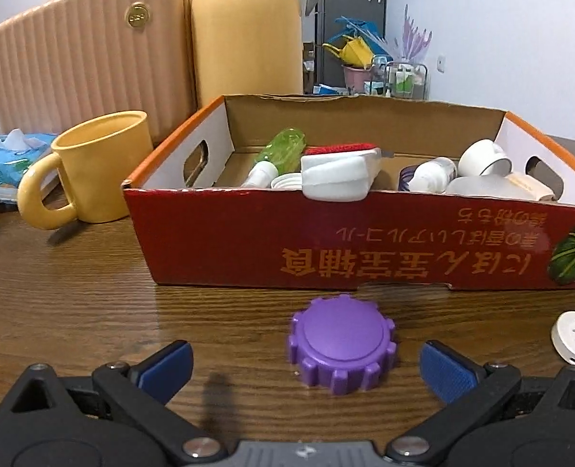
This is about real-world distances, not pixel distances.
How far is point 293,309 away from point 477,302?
11.4 cm

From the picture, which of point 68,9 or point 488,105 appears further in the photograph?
point 488,105

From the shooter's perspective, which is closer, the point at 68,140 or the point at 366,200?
the point at 366,200

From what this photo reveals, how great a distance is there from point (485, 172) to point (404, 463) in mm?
257

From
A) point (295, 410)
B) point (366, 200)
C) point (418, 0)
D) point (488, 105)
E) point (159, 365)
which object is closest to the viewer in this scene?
point (159, 365)

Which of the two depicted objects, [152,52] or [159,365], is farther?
[152,52]

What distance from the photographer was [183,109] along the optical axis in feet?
1.354

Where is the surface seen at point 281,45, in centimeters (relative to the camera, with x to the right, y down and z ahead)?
(-1.0, -22.2, 38.1)

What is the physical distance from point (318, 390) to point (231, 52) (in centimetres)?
36.2

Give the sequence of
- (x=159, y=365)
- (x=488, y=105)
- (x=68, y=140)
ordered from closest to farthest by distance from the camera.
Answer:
(x=159, y=365) < (x=68, y=140) < (x=488, y=105)

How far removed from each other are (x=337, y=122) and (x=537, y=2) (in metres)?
1.033

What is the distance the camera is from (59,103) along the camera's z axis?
14.75 inches

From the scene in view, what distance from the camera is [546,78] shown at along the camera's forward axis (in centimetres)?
80.4

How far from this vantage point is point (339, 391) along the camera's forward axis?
0.151 metres

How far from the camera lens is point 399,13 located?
209.1 centimetres

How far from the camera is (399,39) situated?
2145 mm

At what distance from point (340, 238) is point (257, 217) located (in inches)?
1.75

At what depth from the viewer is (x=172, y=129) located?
1.366ft

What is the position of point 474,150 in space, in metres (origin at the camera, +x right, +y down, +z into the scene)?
(0.151, -0.070, 0.258)

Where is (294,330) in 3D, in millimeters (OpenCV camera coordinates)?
(3, 47, 168)

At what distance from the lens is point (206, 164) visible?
0.316 metres

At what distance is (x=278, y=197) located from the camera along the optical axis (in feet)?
0.566

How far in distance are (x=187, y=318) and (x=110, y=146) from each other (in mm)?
162
